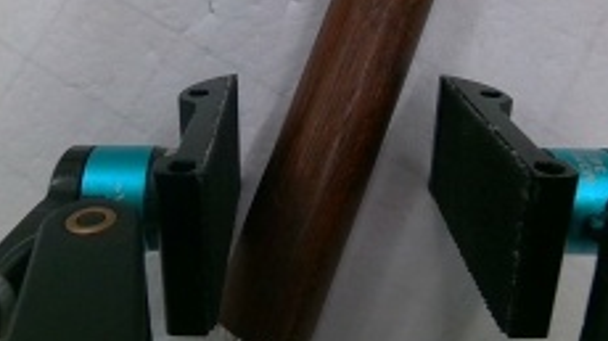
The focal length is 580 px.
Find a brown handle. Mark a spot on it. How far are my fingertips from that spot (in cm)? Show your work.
Where the fingertips would meet: pixel (332, 136), depth ≈ 11.4 cm
Brown handle: pixel (326, 146), depth ≈ 9.7 cm
Ahead = object depth − fingertip depth = 9.7 − 11.4 = -1.7 cm
Right of the fingertips ≈ -0.2 cm
Down from the fingertips ≈ 0.1 cm
Total distance = √(ahead² + right² + down²) = √((-1.7)² + (-0.2)² + 0.1²) = 1.7 cm
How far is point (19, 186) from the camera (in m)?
0.112
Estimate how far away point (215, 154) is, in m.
0.073
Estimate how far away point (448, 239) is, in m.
0.108
